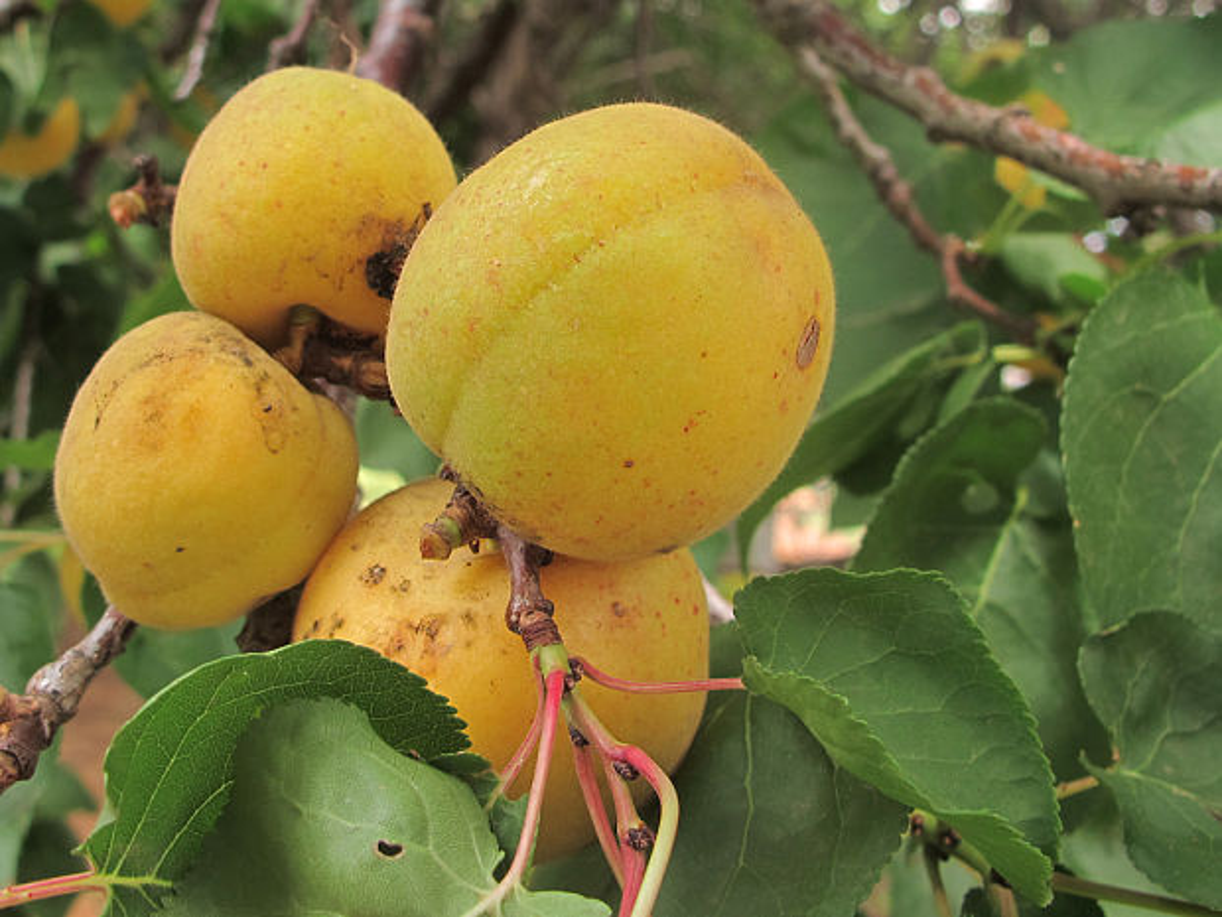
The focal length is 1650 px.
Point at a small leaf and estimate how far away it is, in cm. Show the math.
Position in the image: (996, 557)
Opposite edges: (941, 426), (1079, 774)
Size in pixels = √((1079 - 941)² + (774 - 426)²) = 374 px
Physical size ≈ 5.4 cm
Depth = focal length · physical size / size in pixels = 1650 · 5.4 / 374 = 23.8 cm
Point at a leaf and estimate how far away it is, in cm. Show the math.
Position in the image: (205, 740)
Opposite edges: (83, 846), (399, 665)
Size in pixels = √((399 - 83)² + (846 - 665)²) = 364 px
Physical size ≈ 3.7 cm
Depth = focal length · physical size / size in pixels = 1650 · 3.7 / 364 = 16.8 cm
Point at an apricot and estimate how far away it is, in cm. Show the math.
Position in the image: (615, 330)
Opposite edges: (497, 515), (734, 137)
Size in pixels = √((734 - 497)² + (515 - 137)²) = 446 px
Physical size ≈ 4.4 cm
Depth = focal length · physical size / size in pixels = 1650 · 4.4 / 446 = 16.3 cm
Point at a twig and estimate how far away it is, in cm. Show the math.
Position in the image: (905, 202)
Opposite edges: (799, 52), (1027, 344)
Size in pixels = √((1027 - 799)² + (344 - 52)²) = 370 px
Physical size ≈ 6.6 cm
Depth = focal length · physical size / size in pixels = 1650 · 6.6 / 370 = 29.4 cm
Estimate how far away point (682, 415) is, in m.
0.159
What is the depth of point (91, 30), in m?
0.383
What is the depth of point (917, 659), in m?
0.178
